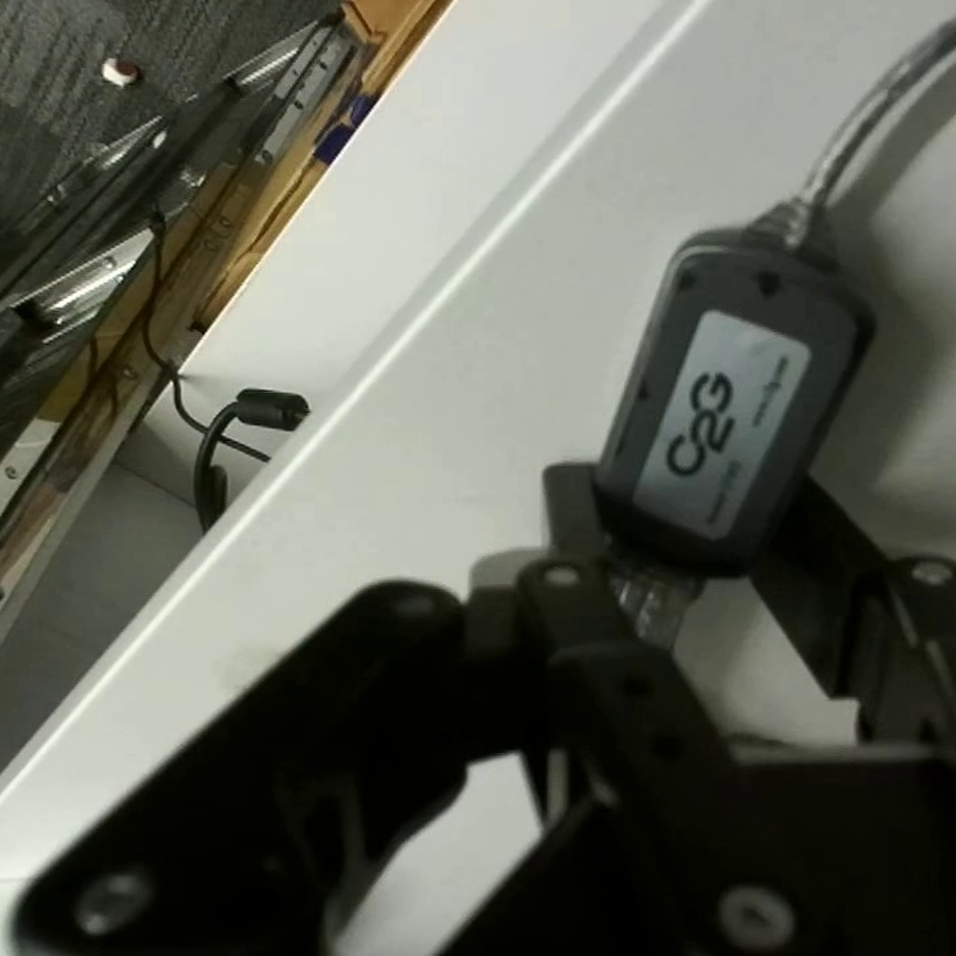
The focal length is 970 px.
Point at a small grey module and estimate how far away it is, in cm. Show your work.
Position in the image: (742, 373)
Edge pixels: (667, 405), (769, 447)
Apparent size = sqrt((769 - 667)^2 + (447 - 405)^2) = 110 px
Real size: about 1.7 cm
Depth = focal length * real size / apparent size = 970 * 1.7 / 110 = 15.0 cm
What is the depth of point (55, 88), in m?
1.547
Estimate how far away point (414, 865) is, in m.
0.092
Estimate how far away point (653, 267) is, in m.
0.153
